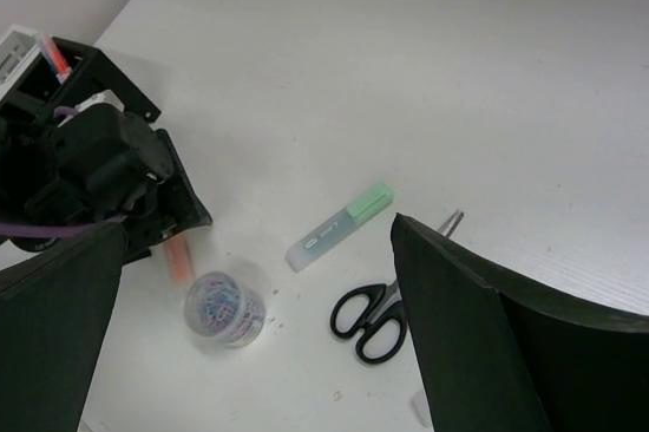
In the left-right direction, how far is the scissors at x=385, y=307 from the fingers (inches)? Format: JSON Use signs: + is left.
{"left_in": -4.0}
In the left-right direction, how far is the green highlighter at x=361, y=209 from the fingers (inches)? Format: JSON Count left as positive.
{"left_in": -3.5}
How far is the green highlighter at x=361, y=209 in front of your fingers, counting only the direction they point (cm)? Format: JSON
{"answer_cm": 17.3}
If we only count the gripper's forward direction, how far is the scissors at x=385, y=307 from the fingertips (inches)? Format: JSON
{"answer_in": 3.3}
